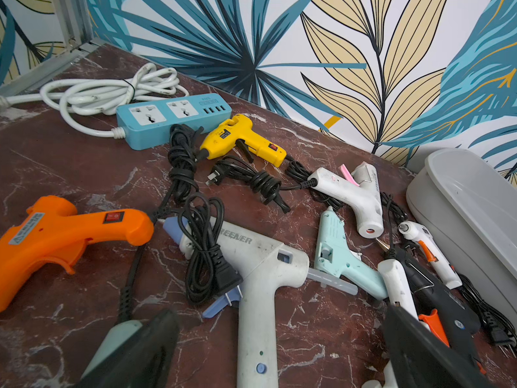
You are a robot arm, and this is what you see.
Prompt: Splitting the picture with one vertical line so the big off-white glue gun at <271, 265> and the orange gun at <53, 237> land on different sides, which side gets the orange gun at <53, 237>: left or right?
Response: Left

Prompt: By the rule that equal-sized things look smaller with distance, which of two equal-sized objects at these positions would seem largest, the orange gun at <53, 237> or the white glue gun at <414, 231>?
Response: The orange gun

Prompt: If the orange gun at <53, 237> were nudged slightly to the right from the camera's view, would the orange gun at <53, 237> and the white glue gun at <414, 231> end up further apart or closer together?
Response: Closer together

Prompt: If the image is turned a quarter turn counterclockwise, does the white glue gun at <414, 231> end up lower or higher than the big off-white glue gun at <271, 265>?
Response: Higher

